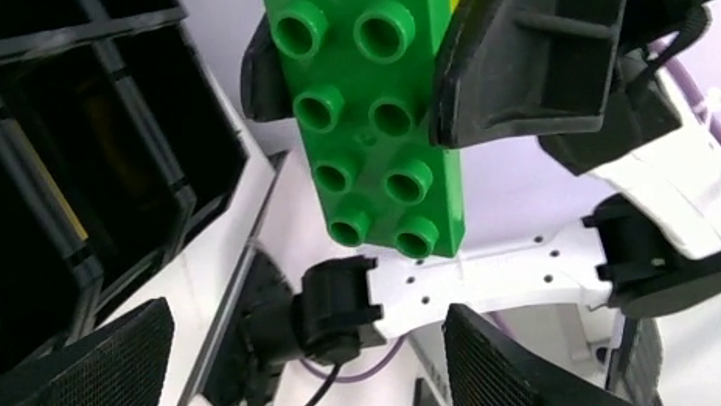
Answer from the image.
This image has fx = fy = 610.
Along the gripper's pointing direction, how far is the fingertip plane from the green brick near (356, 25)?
approx. 0.9 cm

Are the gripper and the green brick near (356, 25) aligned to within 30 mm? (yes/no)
no

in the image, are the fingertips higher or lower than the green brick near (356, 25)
lower

